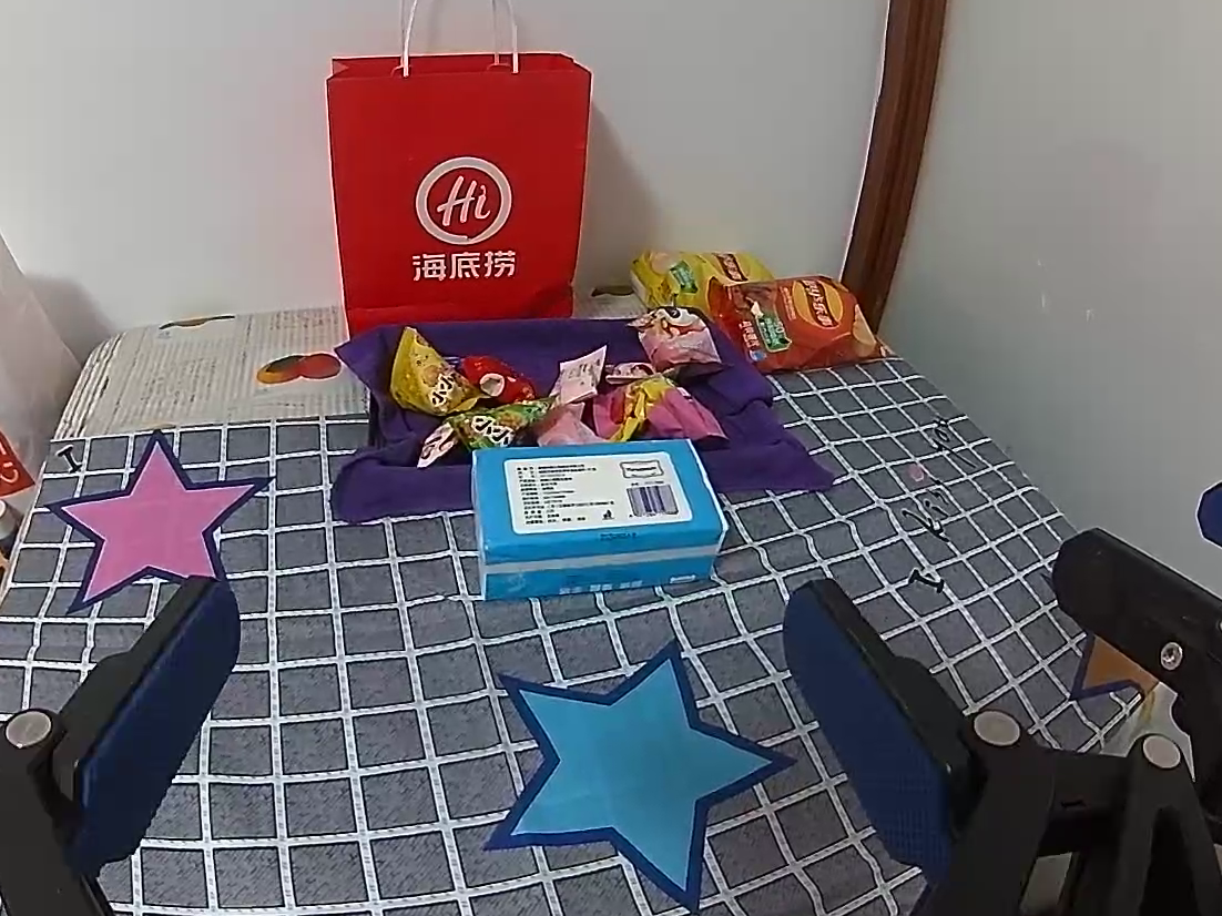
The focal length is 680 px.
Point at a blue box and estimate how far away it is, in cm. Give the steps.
Location: (600, 515)
Edges: (476, 525), (719, 505)
Apparent size = √((719 - 476)² + (525 - 505)²) = 244 px
True size ≈ 15.6 cm
Distance = focal length · true size / apparent size = 680 · 15.6 / 244 = 43.5 cm
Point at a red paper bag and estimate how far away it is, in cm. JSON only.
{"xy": [458, 154], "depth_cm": 55.3}
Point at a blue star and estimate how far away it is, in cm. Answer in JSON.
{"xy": [631, 770], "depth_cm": 32.4}
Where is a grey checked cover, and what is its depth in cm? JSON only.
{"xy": [316, 901], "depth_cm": 25.1}
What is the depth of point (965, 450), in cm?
55.6
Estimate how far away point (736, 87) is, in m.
0.70
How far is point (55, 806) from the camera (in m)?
0.06
